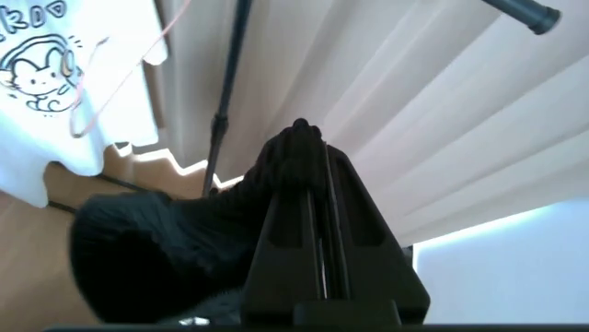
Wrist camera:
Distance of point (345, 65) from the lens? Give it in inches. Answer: 27.4 in
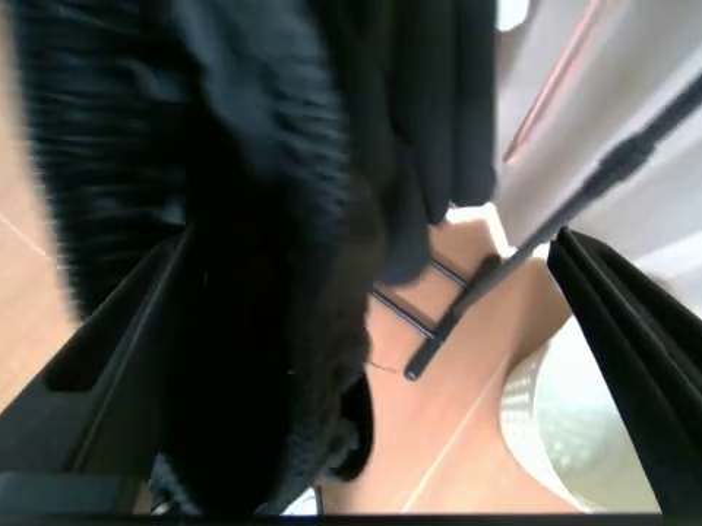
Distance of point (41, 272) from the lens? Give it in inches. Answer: 49.7 in
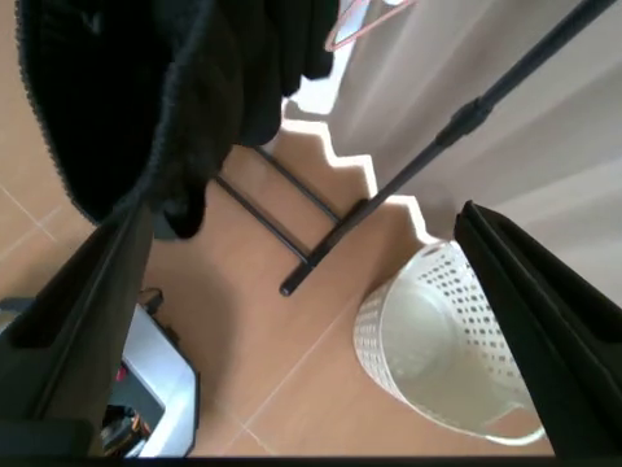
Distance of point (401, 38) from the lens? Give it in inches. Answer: 31.9 in
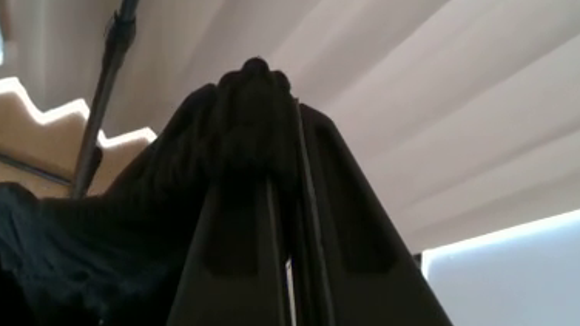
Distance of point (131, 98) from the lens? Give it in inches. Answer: 45.0 in
